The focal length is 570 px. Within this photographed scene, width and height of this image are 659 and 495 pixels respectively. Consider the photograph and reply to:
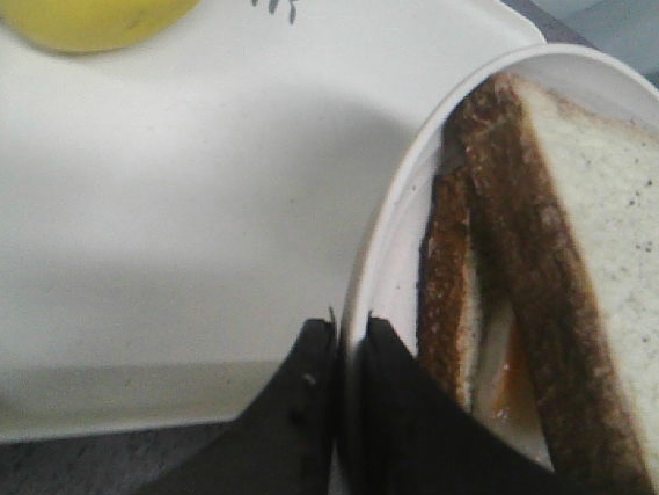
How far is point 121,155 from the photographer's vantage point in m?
0.215

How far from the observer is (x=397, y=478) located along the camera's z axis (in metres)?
0.071

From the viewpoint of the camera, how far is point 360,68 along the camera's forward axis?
31.1 centimetres

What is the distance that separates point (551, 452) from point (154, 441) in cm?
13.3

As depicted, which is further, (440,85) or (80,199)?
(440,85)

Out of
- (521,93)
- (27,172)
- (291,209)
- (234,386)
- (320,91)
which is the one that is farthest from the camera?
(320,91)

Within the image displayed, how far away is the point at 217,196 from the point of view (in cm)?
23.8

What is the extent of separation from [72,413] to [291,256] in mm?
107

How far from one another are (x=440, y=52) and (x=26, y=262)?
27.6 centimetres

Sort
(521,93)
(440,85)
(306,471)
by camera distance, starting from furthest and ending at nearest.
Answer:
1. (440,85)
2. (521,93)
3. (306,471)

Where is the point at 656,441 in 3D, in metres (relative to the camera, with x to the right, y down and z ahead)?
(0.076, 0.045, 0.133)

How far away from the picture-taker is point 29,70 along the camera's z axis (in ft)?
0.658

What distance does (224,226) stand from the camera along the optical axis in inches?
9.33

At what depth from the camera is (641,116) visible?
0.620ft

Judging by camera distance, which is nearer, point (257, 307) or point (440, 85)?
point (257, 307)

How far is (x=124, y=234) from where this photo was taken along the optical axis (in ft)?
0.688

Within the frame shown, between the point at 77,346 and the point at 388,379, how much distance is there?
5.36 inches

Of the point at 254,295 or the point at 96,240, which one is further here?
the point at 254,295

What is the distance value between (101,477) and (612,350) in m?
0.159

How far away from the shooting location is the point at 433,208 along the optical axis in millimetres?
165

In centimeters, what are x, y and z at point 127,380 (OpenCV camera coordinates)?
(-6.8, 4.5, 19.8)

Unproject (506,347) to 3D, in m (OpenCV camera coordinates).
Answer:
(0.048, 0.027, 0.156)

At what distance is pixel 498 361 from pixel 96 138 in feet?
0.523
